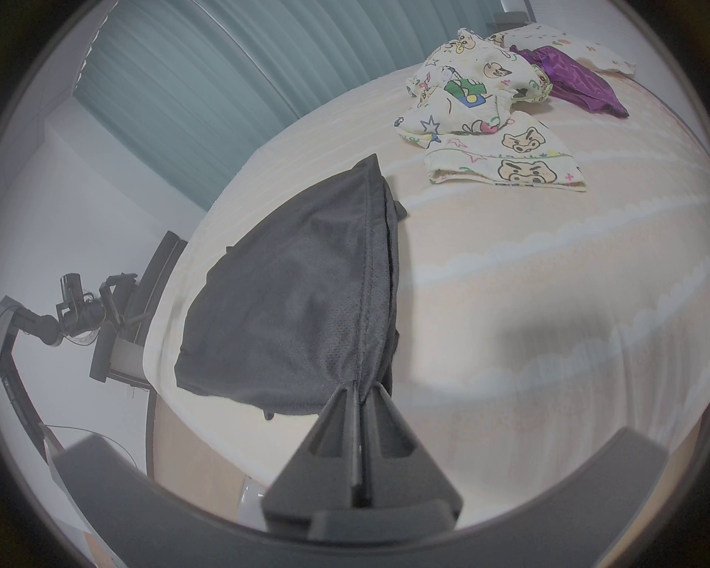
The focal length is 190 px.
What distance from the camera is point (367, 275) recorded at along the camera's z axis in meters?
0.12

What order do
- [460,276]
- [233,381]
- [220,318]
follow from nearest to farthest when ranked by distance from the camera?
[460,276], [233,381], [220,318]

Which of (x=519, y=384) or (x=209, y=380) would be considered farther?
(x=209, y=380)

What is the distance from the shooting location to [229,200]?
1.920 ft

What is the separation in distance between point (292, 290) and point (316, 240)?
50 mm

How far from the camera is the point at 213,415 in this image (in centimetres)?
15.7

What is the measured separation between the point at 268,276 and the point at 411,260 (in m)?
0.14

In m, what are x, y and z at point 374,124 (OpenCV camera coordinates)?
(0.039, -0.308, 0.300)

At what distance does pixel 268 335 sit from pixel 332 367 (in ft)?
0.24

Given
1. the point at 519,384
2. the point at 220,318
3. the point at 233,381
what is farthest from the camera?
the point at 220,318

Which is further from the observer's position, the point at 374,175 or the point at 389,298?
the point at 374,175

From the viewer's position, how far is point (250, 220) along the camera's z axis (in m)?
0.35

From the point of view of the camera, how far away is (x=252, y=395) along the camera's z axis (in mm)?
131

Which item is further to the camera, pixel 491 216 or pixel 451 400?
pixel 491 216

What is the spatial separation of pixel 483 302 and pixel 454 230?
0.06 metres

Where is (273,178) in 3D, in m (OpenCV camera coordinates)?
(-0.198, -0.259, 0.412)

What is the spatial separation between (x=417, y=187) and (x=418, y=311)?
123mm

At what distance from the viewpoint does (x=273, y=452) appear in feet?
0.37

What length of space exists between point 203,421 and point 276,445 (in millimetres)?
140

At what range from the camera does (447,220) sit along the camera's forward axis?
136 millimetres

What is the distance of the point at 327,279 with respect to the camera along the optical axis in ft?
0.47

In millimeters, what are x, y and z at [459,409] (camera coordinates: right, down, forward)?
(54, 64, 80)

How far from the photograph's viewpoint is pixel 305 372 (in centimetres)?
11.9
